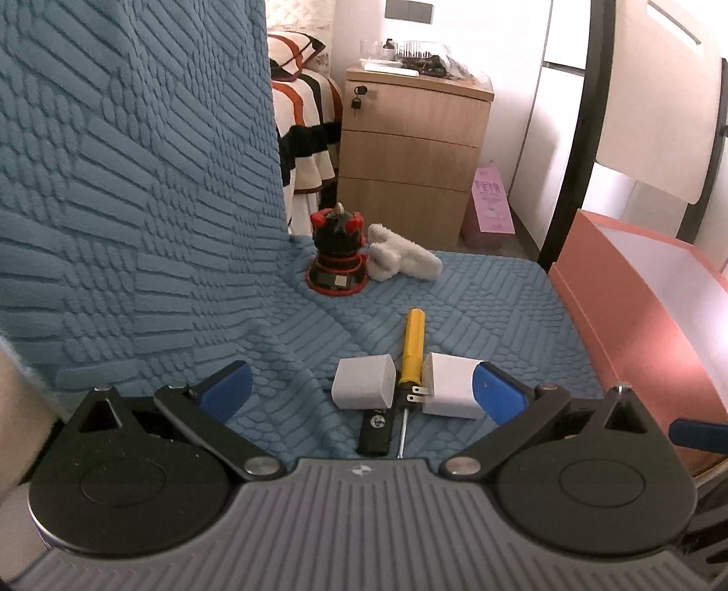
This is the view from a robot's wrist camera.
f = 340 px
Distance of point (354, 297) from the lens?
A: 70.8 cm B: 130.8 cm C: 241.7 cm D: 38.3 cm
D
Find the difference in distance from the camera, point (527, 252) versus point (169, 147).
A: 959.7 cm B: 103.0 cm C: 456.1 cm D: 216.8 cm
B
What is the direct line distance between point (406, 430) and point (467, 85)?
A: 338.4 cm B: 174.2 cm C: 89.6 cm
C
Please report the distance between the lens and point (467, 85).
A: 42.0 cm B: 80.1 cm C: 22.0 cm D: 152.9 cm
B
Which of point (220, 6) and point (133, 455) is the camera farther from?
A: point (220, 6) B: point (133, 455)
A
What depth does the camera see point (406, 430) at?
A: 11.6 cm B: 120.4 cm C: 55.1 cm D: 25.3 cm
D
